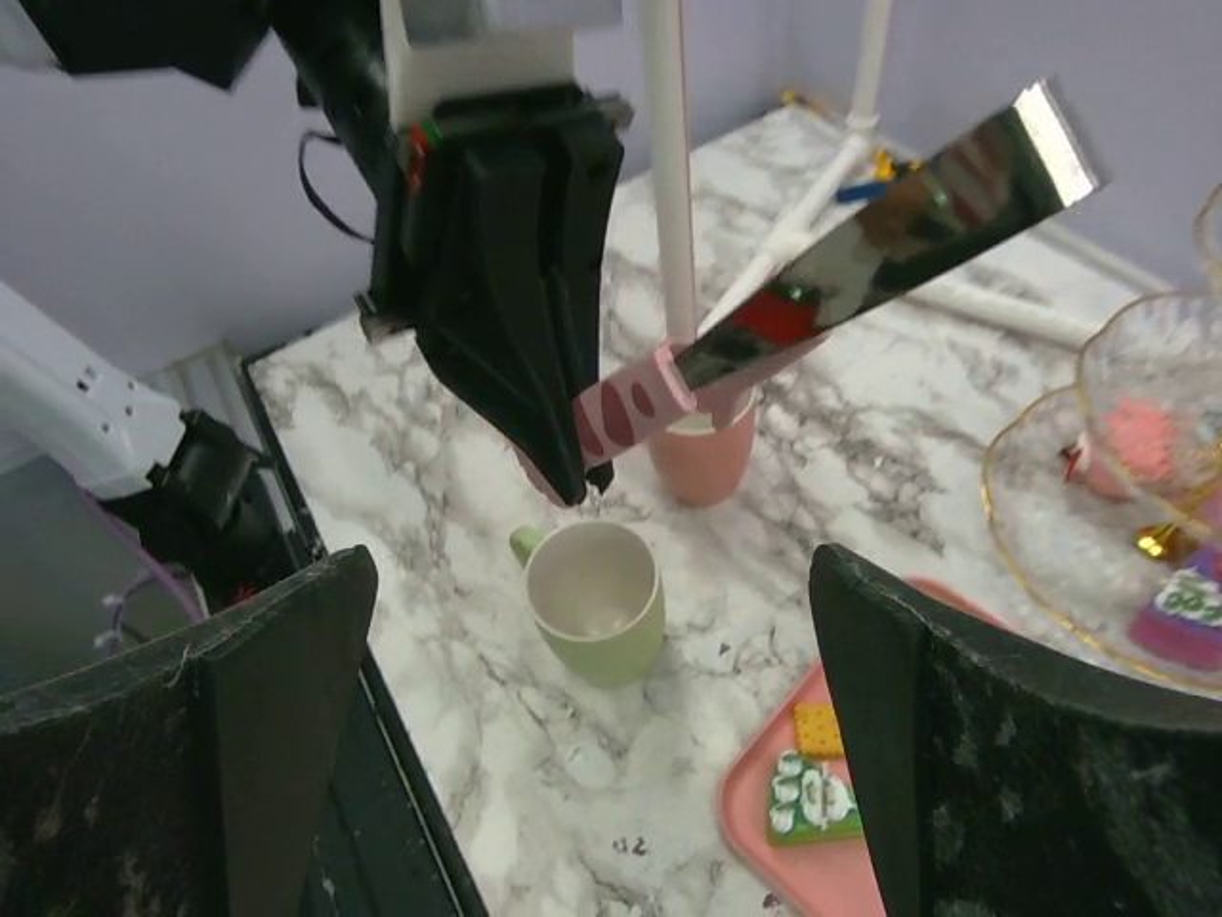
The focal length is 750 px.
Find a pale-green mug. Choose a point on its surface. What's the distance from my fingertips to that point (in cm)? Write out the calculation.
Where the fingertips would meet: pixel (587, 562), depth ≈ 14.9 cm
Pale-green mug: pixel (596, 597), depth ≈ 51.5 cm
Ahead = object depth - fingertip depth = 51.5 - 14.9 = 36.6 cm
Right of the fingertips ≈ -0.8 cm
Down from the fingertips ≈ 7.2 cm
Straight-line distance = sqrt(ahead^2 + right^2 + down^2) = sqrt(36.6^2 + (-0.8)^2 + 7.2^2) = 37.3 cm
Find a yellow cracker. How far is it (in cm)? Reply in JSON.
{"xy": [816, 726], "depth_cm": 46.1}
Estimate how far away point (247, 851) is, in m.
0.098
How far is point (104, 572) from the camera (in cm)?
61.8
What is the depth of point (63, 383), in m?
0.430
